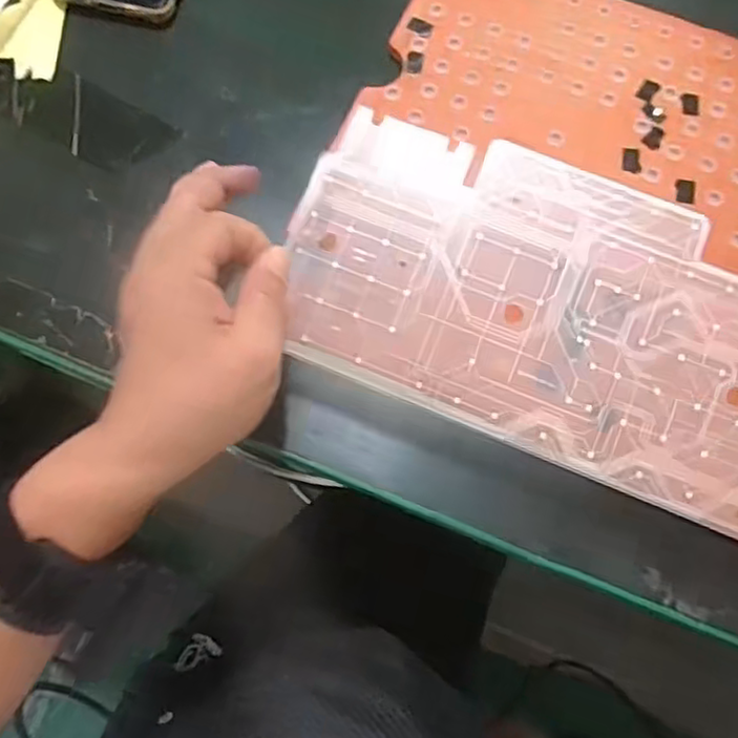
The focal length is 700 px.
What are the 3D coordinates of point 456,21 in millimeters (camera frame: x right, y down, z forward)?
(52, -208, 411)

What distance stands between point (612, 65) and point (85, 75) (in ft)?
1.02

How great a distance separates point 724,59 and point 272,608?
48.0 centimetres

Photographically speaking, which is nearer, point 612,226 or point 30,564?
point 30,564

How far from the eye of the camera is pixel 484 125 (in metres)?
0.39

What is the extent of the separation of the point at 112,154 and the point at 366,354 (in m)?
0.20

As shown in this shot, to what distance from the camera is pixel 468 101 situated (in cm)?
39.5

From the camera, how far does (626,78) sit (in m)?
0.40

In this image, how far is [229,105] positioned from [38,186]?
11.7 cm

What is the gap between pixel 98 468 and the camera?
28.7 cm

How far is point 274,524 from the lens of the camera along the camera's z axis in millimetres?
553

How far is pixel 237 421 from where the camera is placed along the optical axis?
0.991 ft

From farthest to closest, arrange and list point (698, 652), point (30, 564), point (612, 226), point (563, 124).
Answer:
point (698, 652)
point (563, 124)
point (612, 226)
point (30, 564)

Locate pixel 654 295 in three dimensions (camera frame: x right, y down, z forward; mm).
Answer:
(131, -34, 321)

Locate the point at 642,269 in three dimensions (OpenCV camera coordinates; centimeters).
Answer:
(12.7, -4.7, 32.2)

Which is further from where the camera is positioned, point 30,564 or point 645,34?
point 645,34

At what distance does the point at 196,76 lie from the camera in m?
0.41

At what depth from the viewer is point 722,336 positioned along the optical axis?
318mm

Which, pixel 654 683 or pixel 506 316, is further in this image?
pixel 654 683

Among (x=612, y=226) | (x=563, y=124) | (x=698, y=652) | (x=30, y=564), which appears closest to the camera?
(x=30, y=564)

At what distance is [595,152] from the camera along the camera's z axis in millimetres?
384

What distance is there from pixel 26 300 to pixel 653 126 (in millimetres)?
357

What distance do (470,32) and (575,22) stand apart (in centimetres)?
6.4
